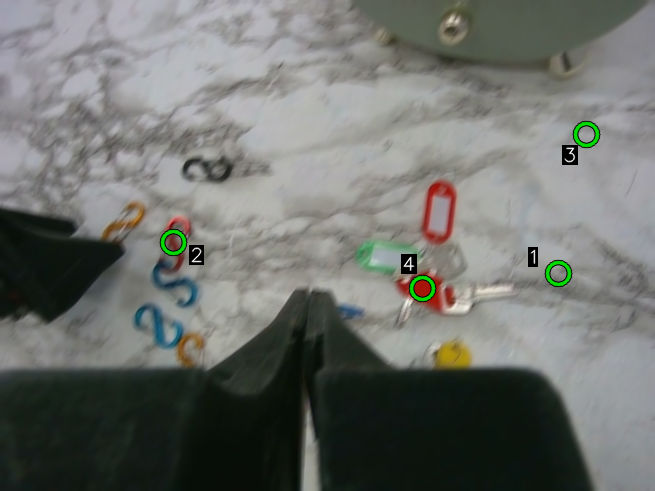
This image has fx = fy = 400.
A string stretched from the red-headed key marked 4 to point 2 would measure 220 mm.
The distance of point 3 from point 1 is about 109 mm.
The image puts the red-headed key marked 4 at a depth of 289 mm.
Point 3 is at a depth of 295 mm.
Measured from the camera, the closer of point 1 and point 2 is point 1.
